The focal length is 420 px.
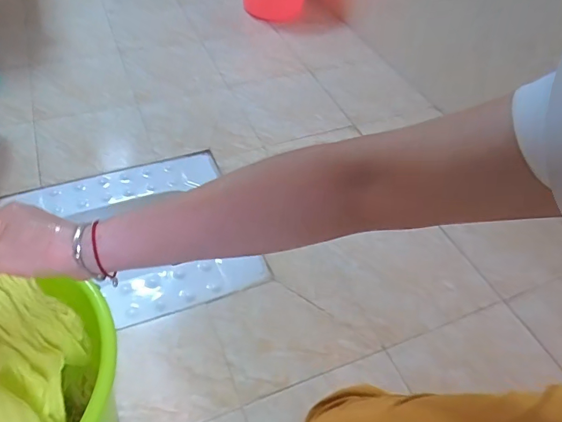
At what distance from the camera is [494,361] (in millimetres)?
885

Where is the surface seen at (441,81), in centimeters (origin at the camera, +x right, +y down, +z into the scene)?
(49.0, -40.4, 132.3)

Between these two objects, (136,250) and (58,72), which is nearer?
(136,250)

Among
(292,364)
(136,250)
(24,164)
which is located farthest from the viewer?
(24,164)

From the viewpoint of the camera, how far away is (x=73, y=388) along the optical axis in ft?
2.213

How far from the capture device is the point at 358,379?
83.6cm

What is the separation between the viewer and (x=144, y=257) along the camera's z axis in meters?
0.336

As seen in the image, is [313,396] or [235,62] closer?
[313,396]

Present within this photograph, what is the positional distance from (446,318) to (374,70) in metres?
0.884

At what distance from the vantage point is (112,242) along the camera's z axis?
0.317 m

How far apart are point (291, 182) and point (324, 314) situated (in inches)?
24.73

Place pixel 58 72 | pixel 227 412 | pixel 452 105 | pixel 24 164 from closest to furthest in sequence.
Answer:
pixel 227 412
pixel 24 164
pixel 58 72
pixel 452 105

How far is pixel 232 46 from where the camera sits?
4.517 feet

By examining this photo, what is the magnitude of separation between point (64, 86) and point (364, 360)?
3.684 ft

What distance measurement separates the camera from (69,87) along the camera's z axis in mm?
1203

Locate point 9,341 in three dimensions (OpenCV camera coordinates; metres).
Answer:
(-0.254, 0.122, 0.376)

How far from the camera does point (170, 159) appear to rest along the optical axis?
43.49 inches

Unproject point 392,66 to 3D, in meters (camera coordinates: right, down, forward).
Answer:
(0.386, -0.509, 1.475)

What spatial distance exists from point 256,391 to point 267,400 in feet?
0.082

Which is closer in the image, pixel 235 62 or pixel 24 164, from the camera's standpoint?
pixel 24 164

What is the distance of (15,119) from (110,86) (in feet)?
0.951

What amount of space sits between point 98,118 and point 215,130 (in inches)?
13.59

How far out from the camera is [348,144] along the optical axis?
0.335m
